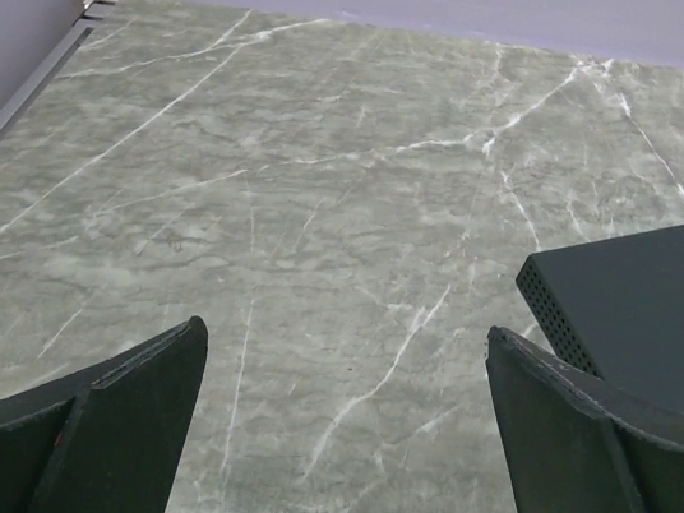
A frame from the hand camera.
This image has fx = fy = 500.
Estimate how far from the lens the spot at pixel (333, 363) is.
0.246 m
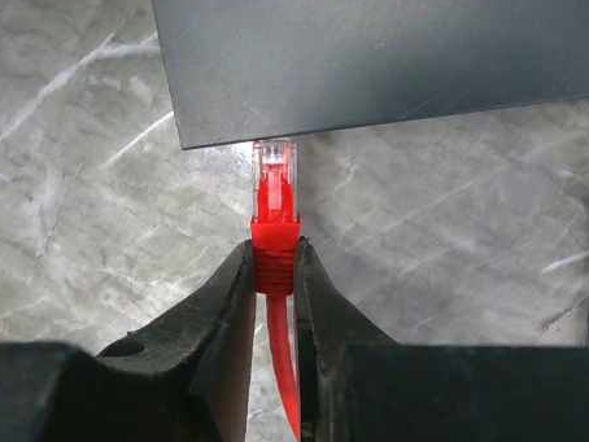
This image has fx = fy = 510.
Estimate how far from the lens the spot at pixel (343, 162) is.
0.153 m
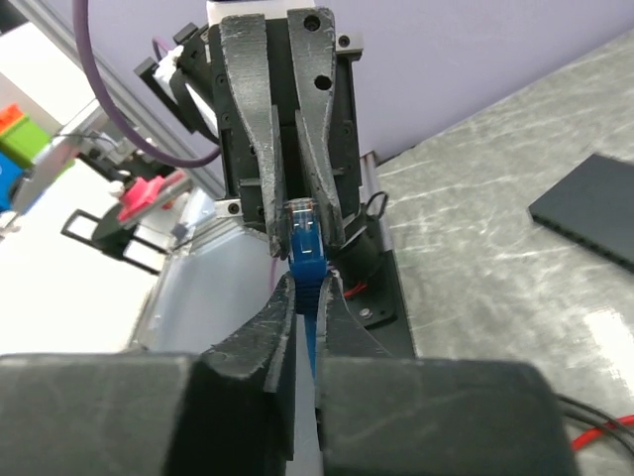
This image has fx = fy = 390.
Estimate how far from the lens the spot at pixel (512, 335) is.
0.380 m
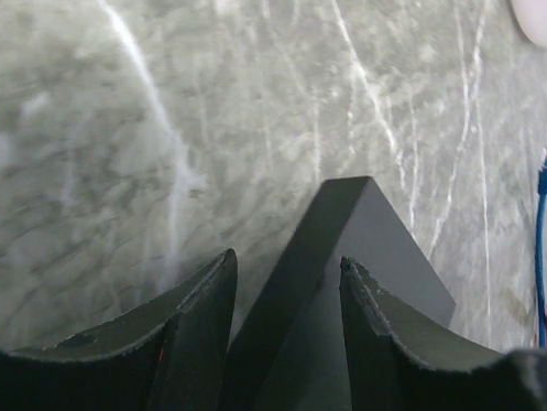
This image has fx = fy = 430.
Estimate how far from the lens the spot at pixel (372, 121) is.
0.218 m
